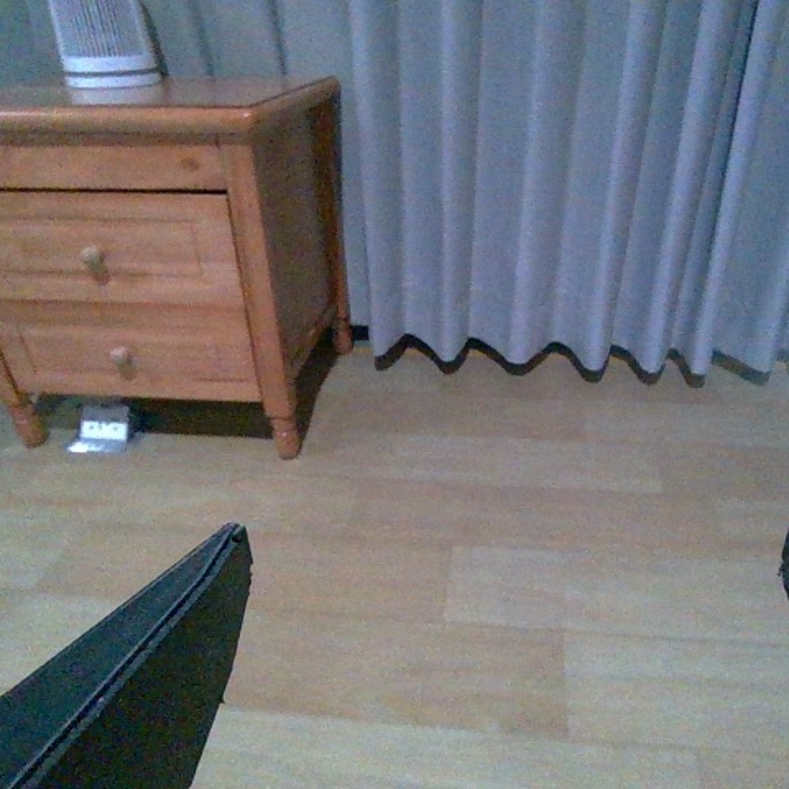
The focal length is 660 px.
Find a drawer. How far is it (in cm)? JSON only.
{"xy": [33, 245], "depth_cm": 83.4}
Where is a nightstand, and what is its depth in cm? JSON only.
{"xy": [138, 239], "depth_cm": 81.7}
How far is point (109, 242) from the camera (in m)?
0.82
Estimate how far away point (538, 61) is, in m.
0.91
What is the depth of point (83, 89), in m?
0.88
